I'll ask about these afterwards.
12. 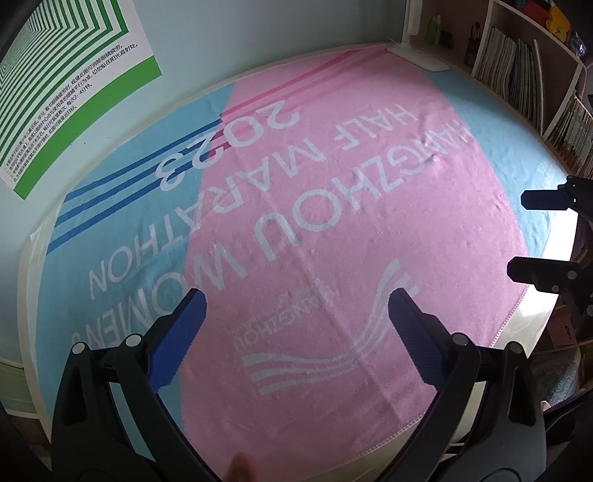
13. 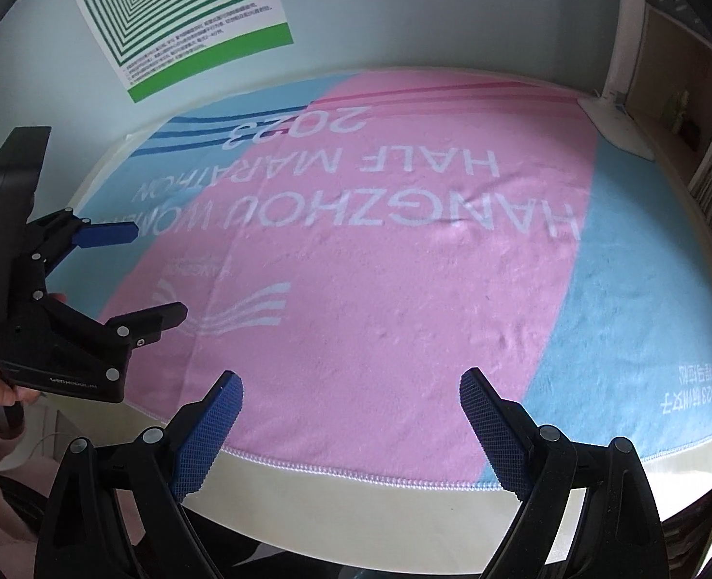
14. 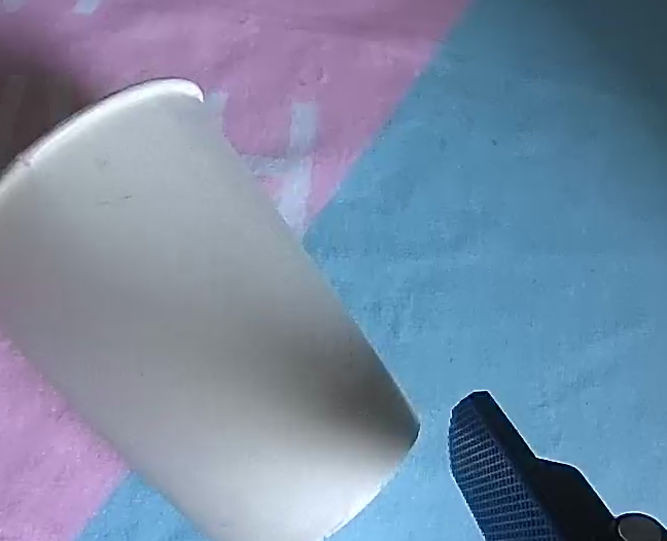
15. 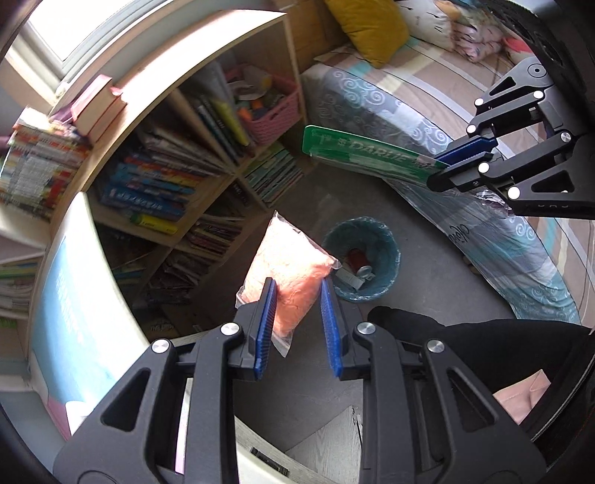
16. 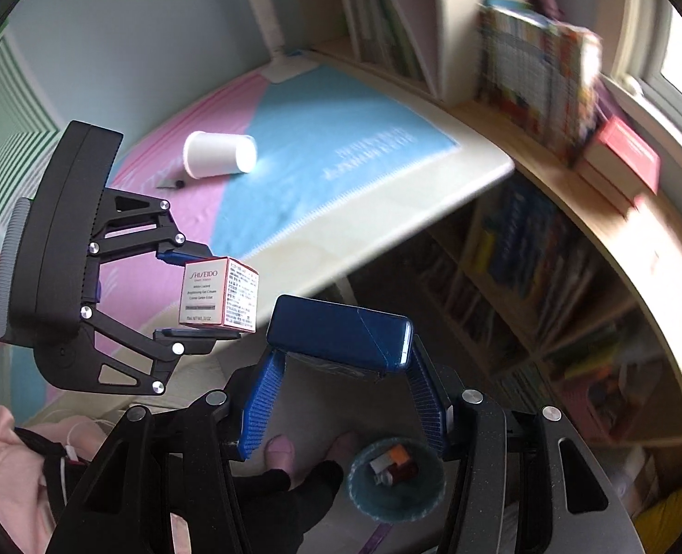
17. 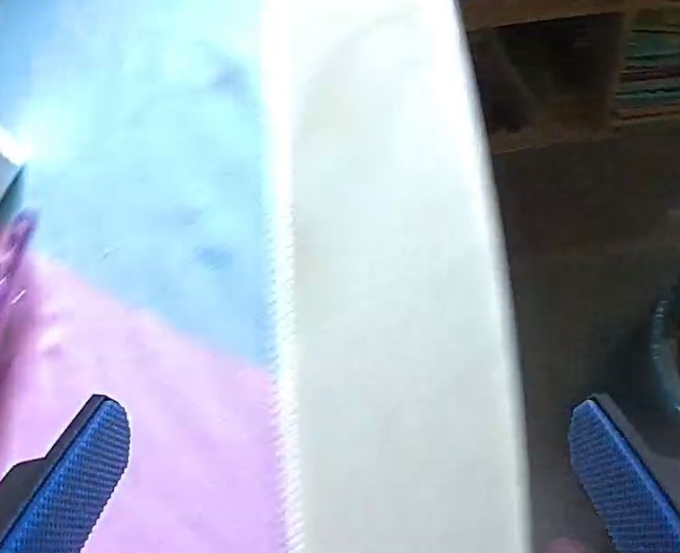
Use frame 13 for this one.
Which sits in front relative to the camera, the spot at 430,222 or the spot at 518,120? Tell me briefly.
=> The spot at 430,222, by the look of it.
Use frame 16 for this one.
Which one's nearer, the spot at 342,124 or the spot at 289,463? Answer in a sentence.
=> It's the spot at 342,124.
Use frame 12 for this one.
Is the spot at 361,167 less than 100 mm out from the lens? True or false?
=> false
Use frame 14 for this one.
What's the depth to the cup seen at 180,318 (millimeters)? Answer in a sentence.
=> The cup seen at 180,318 sits about 104 mm away.
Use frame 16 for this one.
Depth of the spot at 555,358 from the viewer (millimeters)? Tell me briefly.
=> Roughly 465 mm from the viewpoint.
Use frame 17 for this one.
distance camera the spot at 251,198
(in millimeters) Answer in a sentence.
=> The spot at 251,198 sits about 199 mm away.
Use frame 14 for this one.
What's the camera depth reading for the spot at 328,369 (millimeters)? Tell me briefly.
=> 114 mm from the camera.
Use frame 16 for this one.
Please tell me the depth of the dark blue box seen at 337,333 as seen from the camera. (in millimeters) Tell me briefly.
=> Estimated at 100 mm.
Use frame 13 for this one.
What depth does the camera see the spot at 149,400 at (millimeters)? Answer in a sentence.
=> It's about 212 mm away.
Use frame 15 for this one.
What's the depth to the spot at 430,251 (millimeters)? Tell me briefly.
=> Estimated at 871 mm.
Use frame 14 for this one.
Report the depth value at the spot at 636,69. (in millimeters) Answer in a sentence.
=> It's about 217 mm away.
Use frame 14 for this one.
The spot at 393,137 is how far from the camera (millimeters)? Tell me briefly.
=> Depth: 190 mm.
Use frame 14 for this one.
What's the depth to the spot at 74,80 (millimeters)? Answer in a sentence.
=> That's 179 mm.
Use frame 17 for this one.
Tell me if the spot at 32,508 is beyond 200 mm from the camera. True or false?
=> false
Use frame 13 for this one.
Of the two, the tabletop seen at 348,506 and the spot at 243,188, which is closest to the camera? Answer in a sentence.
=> The tabletop seen at 348,506 is closest.
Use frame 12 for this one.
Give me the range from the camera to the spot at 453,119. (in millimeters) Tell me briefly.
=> 282 mm from the camera.
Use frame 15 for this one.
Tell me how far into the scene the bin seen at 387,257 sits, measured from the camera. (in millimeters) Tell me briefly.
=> About 713 mm.
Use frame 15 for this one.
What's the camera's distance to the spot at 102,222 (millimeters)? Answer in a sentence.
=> It's about 354 mm away.
